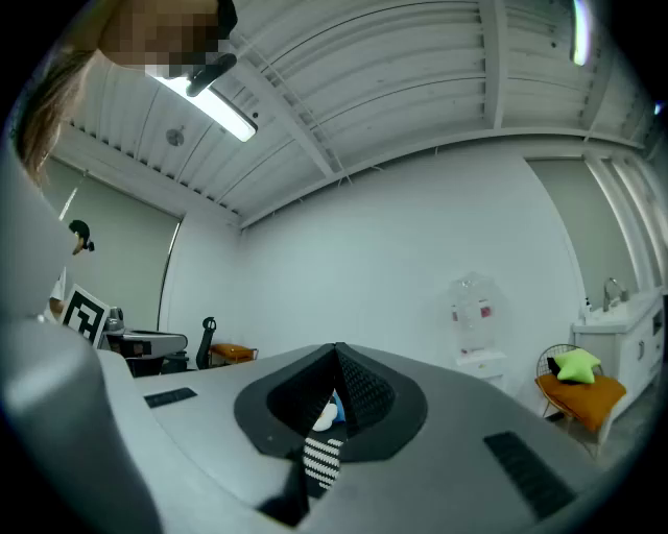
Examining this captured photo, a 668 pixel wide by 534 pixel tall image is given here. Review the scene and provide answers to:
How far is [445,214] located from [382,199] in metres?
0.602

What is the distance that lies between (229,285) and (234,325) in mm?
620

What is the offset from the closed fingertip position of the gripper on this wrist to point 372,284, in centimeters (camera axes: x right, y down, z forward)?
(30.9, 9.1, 119.9)

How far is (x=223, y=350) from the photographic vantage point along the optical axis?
150.2 centimetres

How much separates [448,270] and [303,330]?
55.13 inches

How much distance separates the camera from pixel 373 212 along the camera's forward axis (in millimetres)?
1473

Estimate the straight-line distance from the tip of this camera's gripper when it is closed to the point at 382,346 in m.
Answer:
1.227

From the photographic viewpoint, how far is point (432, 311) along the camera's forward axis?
102.8cm

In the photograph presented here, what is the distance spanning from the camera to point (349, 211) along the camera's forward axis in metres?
1.614

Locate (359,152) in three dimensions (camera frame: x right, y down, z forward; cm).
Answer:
(25.1, -123.5, 147.6)

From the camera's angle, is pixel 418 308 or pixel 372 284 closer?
pixel 418 308

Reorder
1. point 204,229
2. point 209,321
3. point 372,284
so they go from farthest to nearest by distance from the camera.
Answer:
point 204,229 → point 209,321 → point 372,284

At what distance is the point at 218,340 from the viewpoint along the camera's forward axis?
1780mm

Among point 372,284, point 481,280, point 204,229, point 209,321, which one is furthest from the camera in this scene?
point 204,229

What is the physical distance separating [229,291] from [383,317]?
2175 mm

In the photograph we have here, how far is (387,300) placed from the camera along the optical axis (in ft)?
3.966

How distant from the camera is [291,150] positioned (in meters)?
1.433

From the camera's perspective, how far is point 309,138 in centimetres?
121.4

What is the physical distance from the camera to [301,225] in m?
1.898

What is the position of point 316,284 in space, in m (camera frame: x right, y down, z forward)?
(-0.196, 0.172, 1.572)

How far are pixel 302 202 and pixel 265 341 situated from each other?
183.6 cm

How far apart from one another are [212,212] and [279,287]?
5.352 feet

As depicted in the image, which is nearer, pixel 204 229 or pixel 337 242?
pixel 337 242

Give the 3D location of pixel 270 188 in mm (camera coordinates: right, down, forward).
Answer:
(-881, -1066, 1911)

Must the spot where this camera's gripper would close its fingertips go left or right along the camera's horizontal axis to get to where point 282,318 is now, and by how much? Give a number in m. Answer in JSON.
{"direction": "left", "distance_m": 0.595}

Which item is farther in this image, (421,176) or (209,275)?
(209,275)

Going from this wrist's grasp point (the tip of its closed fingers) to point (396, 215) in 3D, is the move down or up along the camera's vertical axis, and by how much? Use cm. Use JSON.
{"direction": "up", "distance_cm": 52.7}
